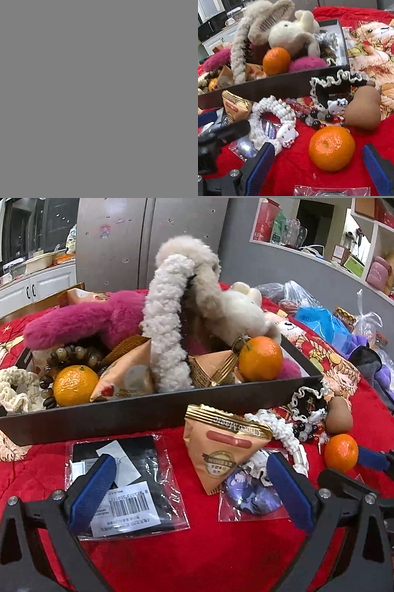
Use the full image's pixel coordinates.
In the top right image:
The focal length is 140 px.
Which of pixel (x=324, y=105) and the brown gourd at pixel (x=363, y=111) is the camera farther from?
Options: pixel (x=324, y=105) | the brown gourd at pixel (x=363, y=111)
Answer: pixel (x=324, y=105)
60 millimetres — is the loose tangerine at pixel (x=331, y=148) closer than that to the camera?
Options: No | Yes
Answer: No
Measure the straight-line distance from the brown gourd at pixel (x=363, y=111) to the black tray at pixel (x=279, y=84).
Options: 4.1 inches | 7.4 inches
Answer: 4.1 inches
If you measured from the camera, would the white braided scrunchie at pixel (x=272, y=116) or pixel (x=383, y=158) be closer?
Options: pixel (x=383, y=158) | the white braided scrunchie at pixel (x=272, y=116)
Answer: pixel (x=383, y=158)
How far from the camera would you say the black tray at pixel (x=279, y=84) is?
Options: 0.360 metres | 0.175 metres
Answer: 0.175 metres
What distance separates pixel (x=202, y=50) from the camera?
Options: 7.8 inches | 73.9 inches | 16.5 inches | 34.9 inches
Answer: 73.9 inches
